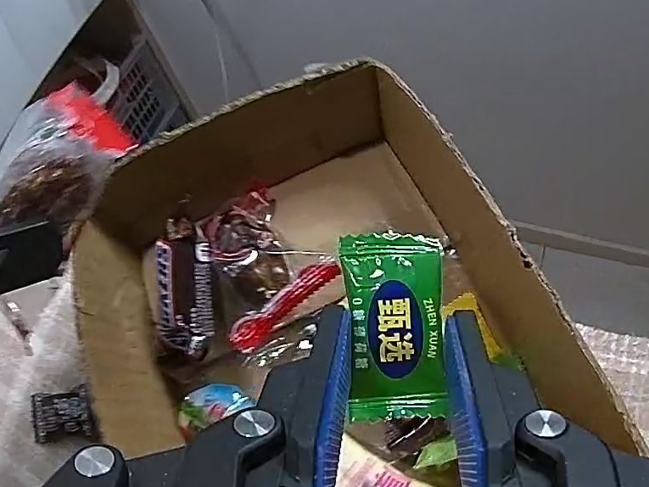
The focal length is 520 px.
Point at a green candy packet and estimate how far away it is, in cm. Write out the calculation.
Pixel: (390, 273)
Opposite edges: (389, 234), (399, 417)
Span in pixels = √((399 − 389)² + (417 − 234)²) = 183 px
True span ≈ 4.3 cm
Depth = focal length × true span ÷ span in pixels = 520 × 4.3 ÷ 183 = 12.2 cm
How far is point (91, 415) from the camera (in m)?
0.212
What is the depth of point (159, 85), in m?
0.802
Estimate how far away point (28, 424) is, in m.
0.218
